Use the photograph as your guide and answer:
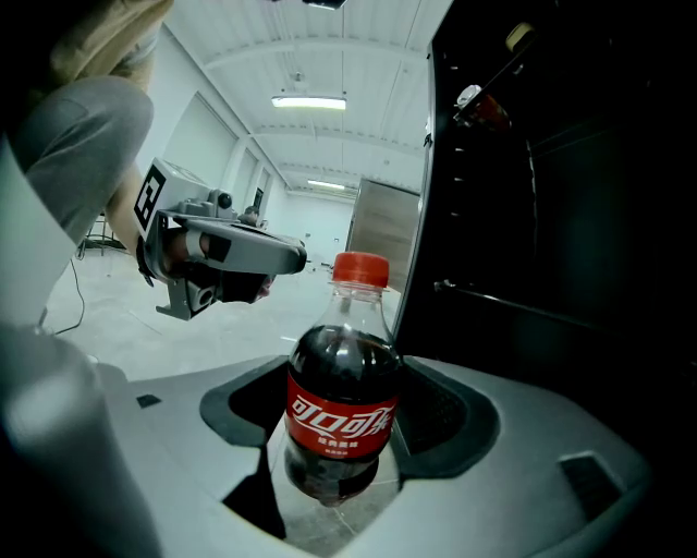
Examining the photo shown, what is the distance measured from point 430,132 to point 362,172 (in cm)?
465.3

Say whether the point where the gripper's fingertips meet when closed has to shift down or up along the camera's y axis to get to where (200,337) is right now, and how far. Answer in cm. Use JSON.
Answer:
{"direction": "down", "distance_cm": 13.0}

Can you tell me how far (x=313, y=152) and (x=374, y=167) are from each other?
157.8 centimetres

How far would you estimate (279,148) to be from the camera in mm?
3343

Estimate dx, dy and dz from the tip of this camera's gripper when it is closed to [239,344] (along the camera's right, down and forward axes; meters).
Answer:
(-0.314, 0.150, 0.302)

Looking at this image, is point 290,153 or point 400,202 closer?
point 400,202

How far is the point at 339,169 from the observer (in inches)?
163.25

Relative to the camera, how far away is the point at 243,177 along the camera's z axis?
10.731ft

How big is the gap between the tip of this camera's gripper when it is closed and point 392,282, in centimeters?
87.9

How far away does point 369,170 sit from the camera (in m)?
3.980

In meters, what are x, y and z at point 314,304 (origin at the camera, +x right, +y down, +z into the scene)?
(-0.216, 0.181, 0.990)

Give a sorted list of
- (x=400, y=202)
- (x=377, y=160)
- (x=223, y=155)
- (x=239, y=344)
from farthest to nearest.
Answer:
(x=377, y=160), (x=223, y=155), (x=400, y=202), (x=239, y=344)

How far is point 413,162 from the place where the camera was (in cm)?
325.3

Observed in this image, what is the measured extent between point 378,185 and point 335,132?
120.37 inches

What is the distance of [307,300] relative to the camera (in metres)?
1.056

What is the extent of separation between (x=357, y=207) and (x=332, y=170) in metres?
4.237

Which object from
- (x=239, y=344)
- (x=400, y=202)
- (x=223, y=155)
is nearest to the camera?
(x=239, y=344)

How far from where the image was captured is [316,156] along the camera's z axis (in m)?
3.638

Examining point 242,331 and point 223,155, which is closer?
point 242,331

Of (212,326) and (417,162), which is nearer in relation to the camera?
(212,326)

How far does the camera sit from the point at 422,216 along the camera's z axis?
0.882 feet

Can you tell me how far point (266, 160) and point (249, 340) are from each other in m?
4.882

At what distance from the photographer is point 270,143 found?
3115 millimetres

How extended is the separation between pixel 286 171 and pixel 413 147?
340.1 cm

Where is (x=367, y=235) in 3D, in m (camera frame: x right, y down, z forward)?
(0.100, -0.217, 0.903)

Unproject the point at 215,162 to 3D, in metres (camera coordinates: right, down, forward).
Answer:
(-2.642, -2.203, 2.343)

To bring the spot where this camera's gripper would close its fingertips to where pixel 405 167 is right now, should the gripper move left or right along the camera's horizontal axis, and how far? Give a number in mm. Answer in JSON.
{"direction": "right", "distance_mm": 1370}
